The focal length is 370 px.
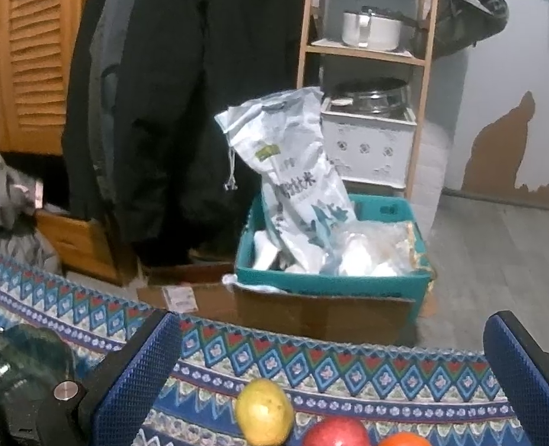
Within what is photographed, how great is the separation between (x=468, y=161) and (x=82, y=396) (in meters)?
1.800

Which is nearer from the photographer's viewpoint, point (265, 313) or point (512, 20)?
point (265, 313)

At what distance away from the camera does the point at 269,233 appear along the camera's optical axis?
0.722 m

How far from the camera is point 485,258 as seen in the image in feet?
4.004

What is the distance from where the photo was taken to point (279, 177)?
2.149ft

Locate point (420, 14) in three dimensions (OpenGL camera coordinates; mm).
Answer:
(401, 607, -870)

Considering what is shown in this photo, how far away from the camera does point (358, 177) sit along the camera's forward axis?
0.851 meters

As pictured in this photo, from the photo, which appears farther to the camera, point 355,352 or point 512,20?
point 512,20

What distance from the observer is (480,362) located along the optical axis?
15.84 inches

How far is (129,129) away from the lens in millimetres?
638

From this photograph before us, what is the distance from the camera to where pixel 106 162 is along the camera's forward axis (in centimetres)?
72.9

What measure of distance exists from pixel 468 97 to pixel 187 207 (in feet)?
4.301

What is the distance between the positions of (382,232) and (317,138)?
0.242m

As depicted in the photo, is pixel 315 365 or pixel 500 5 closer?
pixel 315 365

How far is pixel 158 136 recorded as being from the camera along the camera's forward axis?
2.207ft

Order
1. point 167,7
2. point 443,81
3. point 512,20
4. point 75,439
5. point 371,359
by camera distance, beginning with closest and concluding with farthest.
point 75,439 → point 371,359 → point 167,7 → point 443,81 → point 512,20

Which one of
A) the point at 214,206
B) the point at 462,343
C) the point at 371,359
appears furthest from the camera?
the point at 462,343

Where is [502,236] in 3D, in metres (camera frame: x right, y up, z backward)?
(0.966, -0.067, -1.341)

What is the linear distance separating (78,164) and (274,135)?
1.548ft

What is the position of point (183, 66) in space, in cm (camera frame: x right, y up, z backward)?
(-18.1, 29.2, -63.6)

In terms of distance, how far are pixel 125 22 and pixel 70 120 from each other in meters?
0.265

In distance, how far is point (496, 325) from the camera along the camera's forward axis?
9.2cm

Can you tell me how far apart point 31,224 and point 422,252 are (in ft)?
3.790
